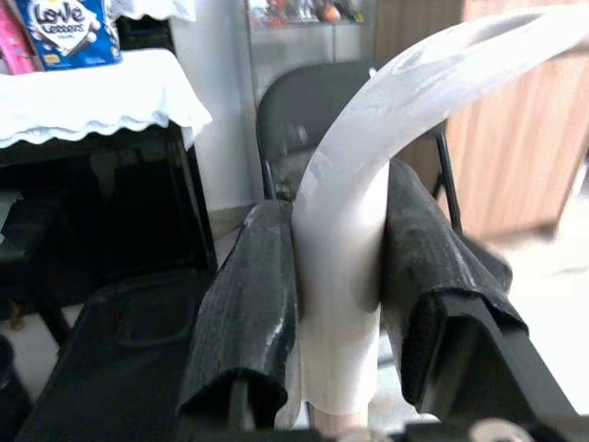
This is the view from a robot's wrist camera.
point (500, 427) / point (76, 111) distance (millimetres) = 808
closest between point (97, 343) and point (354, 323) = point (354, 323)
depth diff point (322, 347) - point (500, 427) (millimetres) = 26
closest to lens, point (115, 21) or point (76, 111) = point (76, 111)
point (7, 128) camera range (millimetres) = 672
